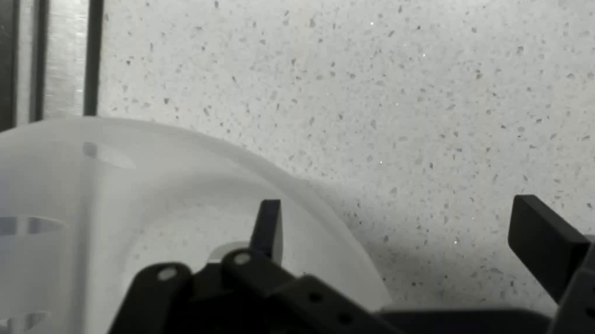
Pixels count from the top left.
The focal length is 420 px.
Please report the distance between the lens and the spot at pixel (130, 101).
Depth: 0.224 meters.

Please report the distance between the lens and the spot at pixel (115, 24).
Depth: 0.219 meters.

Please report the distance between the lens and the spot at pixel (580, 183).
Depth: 0.191 meters.

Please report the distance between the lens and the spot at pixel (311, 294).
Depth: 0.091 meters.

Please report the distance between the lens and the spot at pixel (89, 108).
Depth: 0.227 meters.

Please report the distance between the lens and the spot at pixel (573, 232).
Depth: 0.123 meters.

